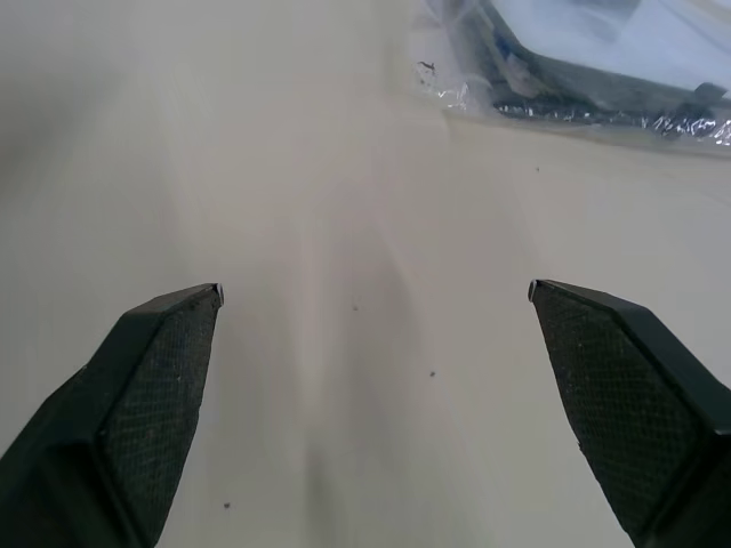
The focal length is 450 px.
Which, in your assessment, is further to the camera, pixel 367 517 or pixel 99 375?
pixel 367 517

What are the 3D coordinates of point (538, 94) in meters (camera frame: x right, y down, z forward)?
(0.093, -0.093, 0.231)

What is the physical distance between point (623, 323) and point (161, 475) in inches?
3.07

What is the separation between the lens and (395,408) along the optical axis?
13.6cm

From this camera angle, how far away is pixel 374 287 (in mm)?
161

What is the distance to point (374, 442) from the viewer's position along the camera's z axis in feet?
0.423

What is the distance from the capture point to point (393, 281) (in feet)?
0.538

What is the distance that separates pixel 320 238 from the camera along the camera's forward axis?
0.552 ft

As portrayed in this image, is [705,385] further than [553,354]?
No

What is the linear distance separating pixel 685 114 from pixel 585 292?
0.235 meters

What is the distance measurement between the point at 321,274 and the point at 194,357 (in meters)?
0.075

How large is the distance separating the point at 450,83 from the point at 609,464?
0.682ft

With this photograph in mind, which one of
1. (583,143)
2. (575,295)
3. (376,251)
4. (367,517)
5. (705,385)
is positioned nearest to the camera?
(705,385)

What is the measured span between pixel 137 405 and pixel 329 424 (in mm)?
75

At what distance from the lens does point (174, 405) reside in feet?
0.255

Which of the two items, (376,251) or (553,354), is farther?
(376,251)

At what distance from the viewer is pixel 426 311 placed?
159 mm

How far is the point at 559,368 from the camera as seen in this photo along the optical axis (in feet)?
0.302

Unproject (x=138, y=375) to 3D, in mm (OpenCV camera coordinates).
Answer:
(-31, 14, 63)

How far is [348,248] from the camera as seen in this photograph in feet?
0.553

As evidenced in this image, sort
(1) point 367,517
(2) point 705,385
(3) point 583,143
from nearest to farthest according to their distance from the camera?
1. (2) point 705,385
2. (1) point 367,517
3. (3) point 583,143

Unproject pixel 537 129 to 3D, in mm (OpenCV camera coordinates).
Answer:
(92, -75, 231)

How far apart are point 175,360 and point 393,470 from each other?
74 millimetres
